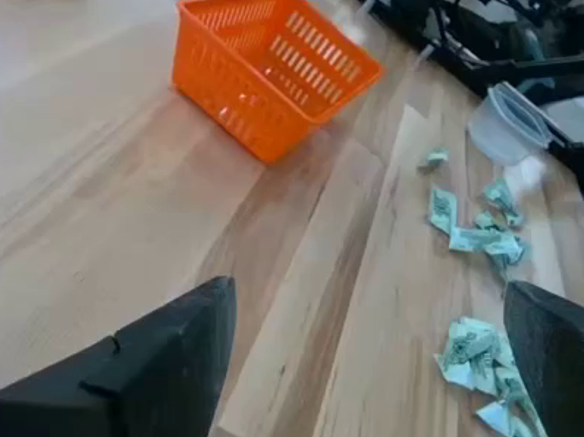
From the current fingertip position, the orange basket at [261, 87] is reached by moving 5.5 cm left, 3.4 cm up and 20.1 cm forward.
